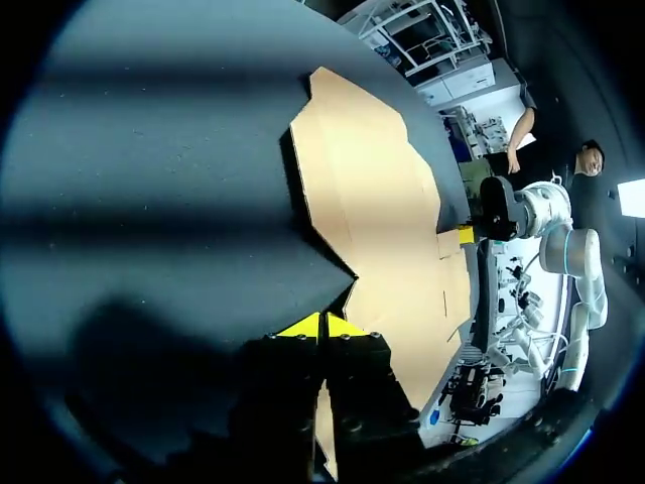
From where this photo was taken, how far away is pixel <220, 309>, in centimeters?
8 centimeters.
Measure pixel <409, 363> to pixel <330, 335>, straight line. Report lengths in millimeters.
151 millimeters.
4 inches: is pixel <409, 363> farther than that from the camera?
Yes.
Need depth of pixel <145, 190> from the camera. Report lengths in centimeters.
6 centimeters.
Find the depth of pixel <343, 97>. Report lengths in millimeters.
168 millimeters.
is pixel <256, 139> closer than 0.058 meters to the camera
No.
